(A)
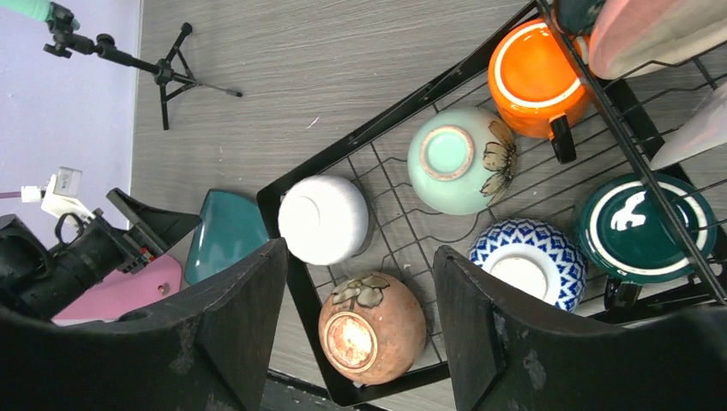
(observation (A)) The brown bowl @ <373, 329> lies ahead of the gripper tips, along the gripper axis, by 0.065 metres.
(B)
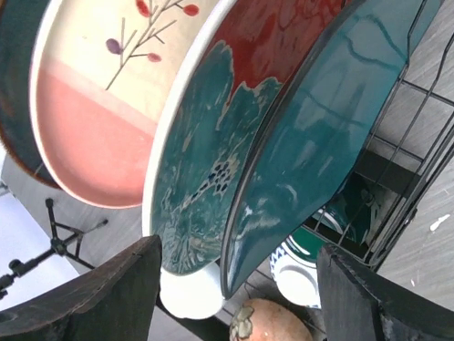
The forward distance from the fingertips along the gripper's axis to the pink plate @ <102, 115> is 0.110 metres.
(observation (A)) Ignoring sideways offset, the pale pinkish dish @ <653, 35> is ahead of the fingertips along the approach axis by 0.148 metres.
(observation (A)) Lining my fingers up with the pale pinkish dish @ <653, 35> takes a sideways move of 0.183 metres right.
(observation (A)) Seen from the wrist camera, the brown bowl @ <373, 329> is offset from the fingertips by 0.011 metres right.
